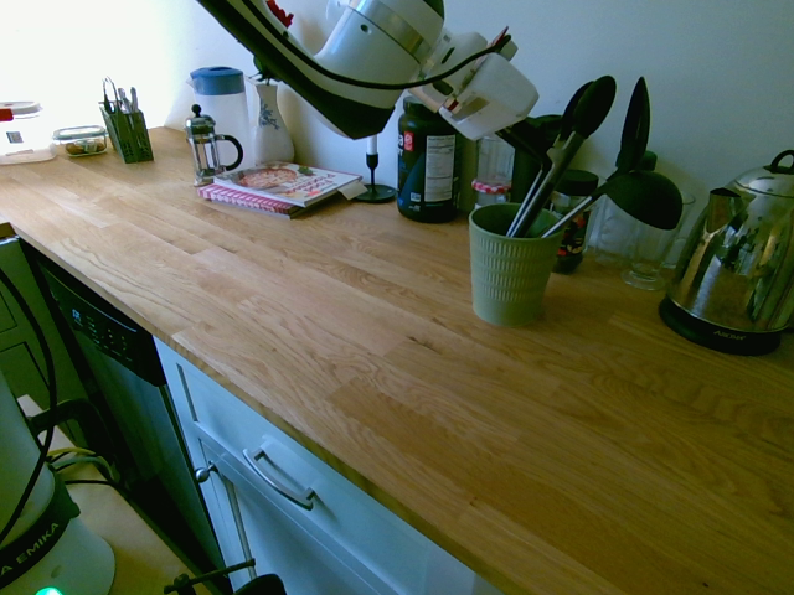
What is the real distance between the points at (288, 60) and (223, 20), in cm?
6.3
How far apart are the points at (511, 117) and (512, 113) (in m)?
0.012
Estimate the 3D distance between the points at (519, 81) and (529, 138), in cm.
10.7
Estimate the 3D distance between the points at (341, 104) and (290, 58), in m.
0.068
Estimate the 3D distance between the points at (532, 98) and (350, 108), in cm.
20.4
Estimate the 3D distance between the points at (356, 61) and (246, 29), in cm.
11.4
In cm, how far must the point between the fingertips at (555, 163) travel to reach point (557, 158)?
1.0
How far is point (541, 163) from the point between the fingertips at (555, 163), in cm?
1.9
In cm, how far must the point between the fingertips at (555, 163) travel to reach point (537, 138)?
4.7
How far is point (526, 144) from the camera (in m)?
0.628
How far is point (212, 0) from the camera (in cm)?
39.0
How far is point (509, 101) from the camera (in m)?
0.534
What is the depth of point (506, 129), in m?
0.620
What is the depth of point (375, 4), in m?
0.471
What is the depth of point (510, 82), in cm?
53.1
